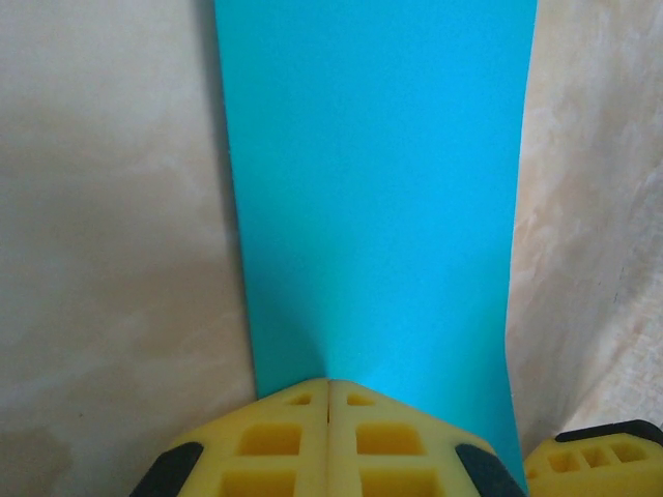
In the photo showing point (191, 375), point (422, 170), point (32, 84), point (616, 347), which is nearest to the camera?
point (32, 84)

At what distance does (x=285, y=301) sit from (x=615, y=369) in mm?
263

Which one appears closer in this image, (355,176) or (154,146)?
(154,146)

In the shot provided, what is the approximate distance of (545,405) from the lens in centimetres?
18.8

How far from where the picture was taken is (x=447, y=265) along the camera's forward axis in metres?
0.114

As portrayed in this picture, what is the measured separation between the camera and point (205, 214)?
0.225 feet

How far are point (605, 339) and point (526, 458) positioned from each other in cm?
8.7

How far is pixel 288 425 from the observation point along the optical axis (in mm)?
71

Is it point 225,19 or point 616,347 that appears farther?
point 616,347

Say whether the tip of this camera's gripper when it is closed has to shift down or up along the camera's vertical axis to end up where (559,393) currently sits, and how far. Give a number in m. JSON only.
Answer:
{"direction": "down", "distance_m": 0.035}

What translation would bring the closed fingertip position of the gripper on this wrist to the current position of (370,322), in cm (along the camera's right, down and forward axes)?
(1.0, -1.7, 0.5)

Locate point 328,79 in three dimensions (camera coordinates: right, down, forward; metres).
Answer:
(0.001, -0.033, 0.077)

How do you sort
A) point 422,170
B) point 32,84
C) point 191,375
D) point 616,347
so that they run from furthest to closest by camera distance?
point 616,347, point 422,170, point 191,375, point 32,84

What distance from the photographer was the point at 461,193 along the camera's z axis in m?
0.110

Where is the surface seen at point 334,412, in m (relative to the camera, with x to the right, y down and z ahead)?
(0.002, 0.030, 0.075)

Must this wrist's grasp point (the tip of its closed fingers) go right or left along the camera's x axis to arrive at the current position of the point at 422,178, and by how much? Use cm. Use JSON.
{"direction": "right", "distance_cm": 2.3}

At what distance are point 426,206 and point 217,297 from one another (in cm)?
5.7

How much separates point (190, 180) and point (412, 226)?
56 mm

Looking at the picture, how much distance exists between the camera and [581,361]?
20.7 centimetres

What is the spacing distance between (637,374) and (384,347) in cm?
28.9

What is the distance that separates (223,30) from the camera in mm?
63

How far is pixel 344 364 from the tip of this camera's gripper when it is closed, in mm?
9

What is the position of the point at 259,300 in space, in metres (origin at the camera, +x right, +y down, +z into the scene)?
(-0.012, 0.009, 0.077)

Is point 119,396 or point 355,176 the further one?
point 355,176

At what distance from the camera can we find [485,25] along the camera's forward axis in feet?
0.332

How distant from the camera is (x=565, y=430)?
215 millimetres

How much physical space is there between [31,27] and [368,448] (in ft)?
0.264
